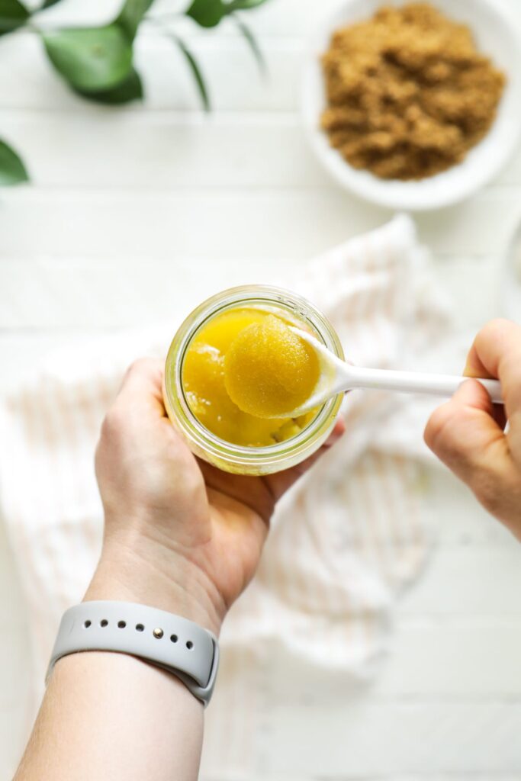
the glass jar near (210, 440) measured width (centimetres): 8
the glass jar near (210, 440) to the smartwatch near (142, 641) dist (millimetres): 88
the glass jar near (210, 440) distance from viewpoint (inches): 19
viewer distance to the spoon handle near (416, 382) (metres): 0.47
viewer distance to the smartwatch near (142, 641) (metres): 0.49
